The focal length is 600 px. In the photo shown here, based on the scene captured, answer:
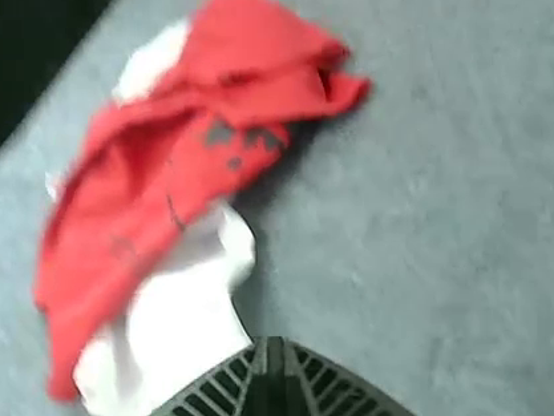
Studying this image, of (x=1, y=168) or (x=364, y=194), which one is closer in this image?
(x=364, y=194)

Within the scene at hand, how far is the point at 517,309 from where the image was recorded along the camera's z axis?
0.279 meters

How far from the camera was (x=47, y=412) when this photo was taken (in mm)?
341

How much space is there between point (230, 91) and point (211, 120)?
0.021 meters

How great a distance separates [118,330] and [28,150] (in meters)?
0.227

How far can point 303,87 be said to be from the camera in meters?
0.382

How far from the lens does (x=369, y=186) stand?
0.353 metres

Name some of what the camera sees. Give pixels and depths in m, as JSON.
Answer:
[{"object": "white shirt", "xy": [169, 323], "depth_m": 0.314}, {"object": "crumpled red shirt", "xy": [182, 152], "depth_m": 0.370}]

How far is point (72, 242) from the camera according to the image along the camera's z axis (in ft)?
1.215

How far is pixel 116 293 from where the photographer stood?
0.324 meters

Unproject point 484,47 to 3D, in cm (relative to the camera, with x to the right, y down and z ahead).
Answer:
(13.3, -10.3, 38.6)

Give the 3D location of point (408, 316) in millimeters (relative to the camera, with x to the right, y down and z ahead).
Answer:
(67, 55, 297)

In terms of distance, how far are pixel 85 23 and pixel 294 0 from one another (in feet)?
0.722

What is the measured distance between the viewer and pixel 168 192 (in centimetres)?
35.1

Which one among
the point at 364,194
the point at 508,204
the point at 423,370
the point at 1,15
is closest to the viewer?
the point at 423,370

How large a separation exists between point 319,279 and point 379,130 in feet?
0.355

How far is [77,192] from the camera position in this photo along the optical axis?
1.280 feet

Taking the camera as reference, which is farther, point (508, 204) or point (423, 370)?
point (508, 204)
